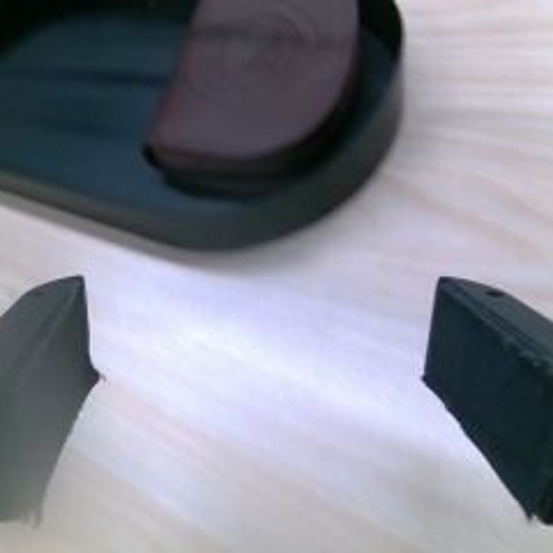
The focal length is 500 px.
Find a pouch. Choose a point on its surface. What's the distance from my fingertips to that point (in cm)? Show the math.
Where the fingertips would meet: pixel (253, 305), depth ≈ 11.2 cm
Pouch: pixel (256, 74), depth ≈ 21.5 cm
Ahead = object depth - fingertip depth = 21.5 - 11.2 = 10.3 cm
Right of the fingertips ≈ 1.0 cm
Down from the fingertips ≈ -9.3 cm
Straight-line distance = sqrt(ahead^2 + right^2 + down^2) = sqrt(10.3^2 + 1.0^2 + (-9.3)^2) = 13.9 cm
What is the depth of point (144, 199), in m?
0.241
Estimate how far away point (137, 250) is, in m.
0.228
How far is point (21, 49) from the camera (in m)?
0.341
